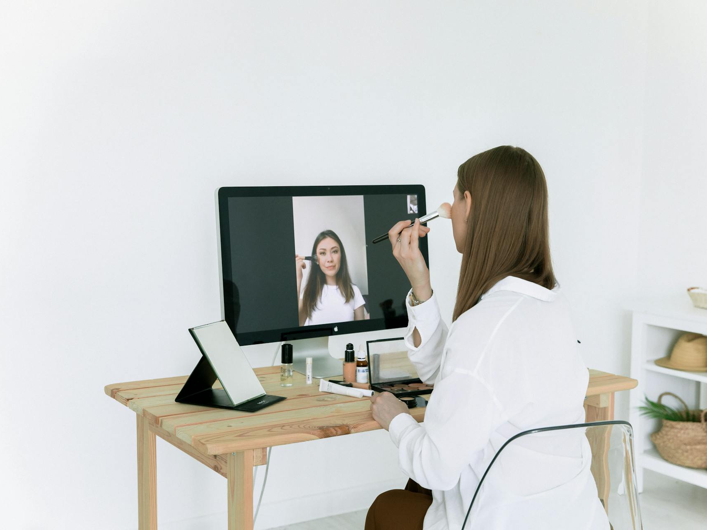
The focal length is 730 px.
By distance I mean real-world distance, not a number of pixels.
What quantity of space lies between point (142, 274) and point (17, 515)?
2.62 ft

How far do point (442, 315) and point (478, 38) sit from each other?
1.12 metres

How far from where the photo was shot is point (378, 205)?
86.1 inches

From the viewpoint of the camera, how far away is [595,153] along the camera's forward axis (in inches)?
128

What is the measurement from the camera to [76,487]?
2.27 m

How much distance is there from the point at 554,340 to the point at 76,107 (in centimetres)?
160

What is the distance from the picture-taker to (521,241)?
4.61ft

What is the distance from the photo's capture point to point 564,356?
52.0 inches

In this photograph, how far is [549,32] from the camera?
307 centimetres

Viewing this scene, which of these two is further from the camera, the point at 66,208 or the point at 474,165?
the point at 66,208

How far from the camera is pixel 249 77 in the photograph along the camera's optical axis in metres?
2.45

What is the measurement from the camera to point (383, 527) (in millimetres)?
1516

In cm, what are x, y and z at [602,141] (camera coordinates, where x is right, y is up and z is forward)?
(112, 55, 326)

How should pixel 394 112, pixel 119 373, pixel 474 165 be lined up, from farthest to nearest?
pixel 394 112 → pixel 119 373 → pixel 474 165

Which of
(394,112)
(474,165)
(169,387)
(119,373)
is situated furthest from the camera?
(394,112)

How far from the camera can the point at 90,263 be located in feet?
7.40

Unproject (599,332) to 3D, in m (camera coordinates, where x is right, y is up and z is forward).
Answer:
(1.12, -0.31, 3.31)

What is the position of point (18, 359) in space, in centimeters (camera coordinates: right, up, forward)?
(-98, -28, 217)

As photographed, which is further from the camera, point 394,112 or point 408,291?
point 394,112

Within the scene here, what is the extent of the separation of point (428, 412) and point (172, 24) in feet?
5.26

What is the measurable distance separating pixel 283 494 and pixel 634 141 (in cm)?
221

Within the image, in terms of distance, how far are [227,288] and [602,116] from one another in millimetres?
2090

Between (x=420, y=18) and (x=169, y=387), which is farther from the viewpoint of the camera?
(x=420, y=18)
